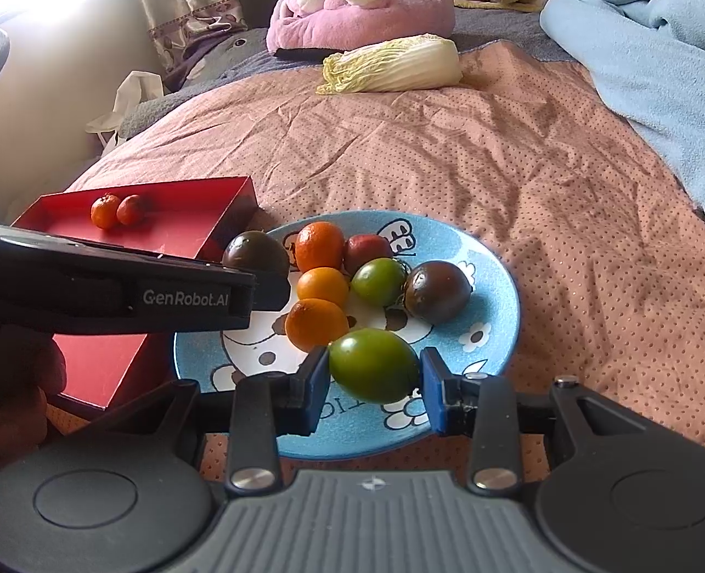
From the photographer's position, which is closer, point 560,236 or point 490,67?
point 560,236

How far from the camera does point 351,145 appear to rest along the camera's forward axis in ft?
1.383

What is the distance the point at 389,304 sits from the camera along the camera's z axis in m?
0.258

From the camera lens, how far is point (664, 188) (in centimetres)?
29.2

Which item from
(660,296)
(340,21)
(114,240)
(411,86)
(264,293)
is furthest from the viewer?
(340,21)

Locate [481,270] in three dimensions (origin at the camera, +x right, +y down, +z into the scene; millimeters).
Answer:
(81, -9, 250)

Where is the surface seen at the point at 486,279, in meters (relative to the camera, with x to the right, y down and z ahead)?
(0.083, -0.004, 0.244)

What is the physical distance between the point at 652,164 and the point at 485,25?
70.2 centimetres

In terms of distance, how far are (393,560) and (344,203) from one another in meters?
0.326

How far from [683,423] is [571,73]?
1.780ft

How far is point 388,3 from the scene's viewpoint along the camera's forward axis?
0.541 meters

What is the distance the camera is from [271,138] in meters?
0.470

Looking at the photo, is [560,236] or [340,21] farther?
[340,21]

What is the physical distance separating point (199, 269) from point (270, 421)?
5.6 cm

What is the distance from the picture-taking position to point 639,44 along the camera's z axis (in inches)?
12.15

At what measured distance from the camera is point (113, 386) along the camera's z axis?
0.237 m

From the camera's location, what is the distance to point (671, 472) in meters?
0.047

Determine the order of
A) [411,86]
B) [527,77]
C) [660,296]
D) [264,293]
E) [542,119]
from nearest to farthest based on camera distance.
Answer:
[264,293] → [660,296] → [542,119] → [527,77] → [411,86]

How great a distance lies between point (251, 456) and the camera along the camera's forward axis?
6.5 cm

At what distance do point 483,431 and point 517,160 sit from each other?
1.102ft

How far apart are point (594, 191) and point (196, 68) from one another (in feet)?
4.724

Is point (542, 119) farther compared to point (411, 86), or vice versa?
point (411, 86)

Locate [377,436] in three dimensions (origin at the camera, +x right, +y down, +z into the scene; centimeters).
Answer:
(1.1, 7.1, 18.4)
